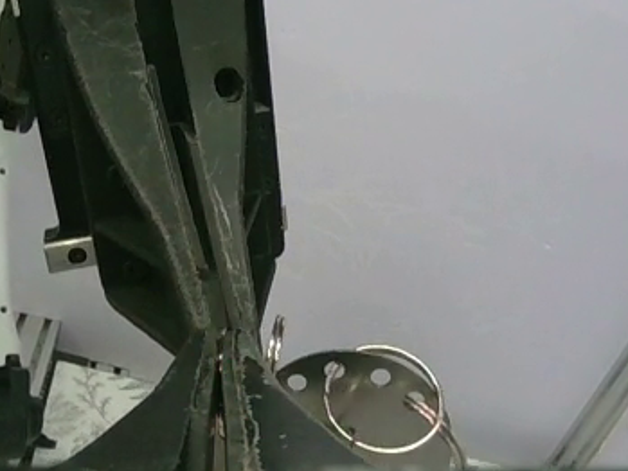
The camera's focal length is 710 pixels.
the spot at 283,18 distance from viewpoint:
72.4cm.
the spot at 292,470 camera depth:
7.8cm.
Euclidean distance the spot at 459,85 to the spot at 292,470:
74.7cm.
